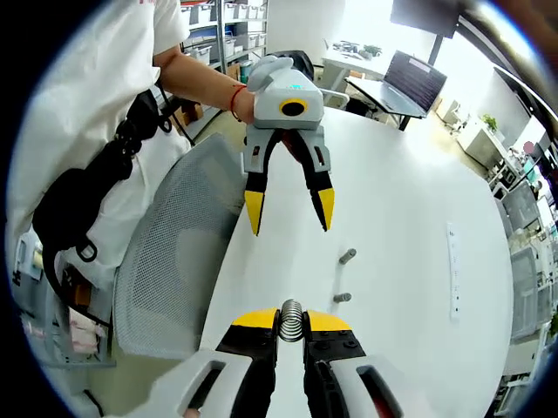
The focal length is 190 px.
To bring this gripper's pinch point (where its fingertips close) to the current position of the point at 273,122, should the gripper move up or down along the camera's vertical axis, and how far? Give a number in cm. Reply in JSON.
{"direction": "up", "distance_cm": 17.3}

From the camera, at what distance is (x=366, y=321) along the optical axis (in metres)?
0.300

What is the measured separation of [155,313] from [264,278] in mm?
209

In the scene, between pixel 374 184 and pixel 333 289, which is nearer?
pixel 333 289

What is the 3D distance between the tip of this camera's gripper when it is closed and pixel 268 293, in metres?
0.211

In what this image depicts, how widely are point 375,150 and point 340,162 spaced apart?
6.50 inches

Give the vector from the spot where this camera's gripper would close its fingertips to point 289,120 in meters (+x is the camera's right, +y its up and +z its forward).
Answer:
(-0.002, 0.174, 0.056)

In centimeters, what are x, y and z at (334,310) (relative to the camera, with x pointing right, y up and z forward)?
(8.8, -16.4, 31.1)

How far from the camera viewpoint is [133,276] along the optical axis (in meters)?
0.200

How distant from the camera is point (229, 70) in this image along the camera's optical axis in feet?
5.151

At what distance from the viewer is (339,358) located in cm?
5.9

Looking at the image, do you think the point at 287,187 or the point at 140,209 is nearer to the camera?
the point at 140,209

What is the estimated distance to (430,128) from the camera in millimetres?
2260

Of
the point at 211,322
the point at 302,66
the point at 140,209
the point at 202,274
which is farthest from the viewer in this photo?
the point at 302,66

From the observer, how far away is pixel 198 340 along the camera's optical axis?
276 millimetres

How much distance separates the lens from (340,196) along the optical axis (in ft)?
1.412

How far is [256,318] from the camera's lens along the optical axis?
0.301ft

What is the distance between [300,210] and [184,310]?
316 mm

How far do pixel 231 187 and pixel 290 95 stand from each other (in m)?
0.300

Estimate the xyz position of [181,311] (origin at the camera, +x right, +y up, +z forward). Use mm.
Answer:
(-189, -159, 266)

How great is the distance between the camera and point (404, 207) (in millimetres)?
430

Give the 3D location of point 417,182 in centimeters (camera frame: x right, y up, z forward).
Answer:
(41.9, 13.0, 48.1)

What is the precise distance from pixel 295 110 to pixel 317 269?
0.280m

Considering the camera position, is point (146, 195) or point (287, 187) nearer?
point (146, 195)

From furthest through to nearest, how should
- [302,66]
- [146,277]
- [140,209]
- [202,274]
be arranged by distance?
[302,66], [202,274], [146,277], [140,209]

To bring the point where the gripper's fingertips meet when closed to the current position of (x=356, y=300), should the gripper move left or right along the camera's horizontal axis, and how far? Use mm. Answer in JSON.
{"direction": "right", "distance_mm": 130}

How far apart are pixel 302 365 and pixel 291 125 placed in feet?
1.231
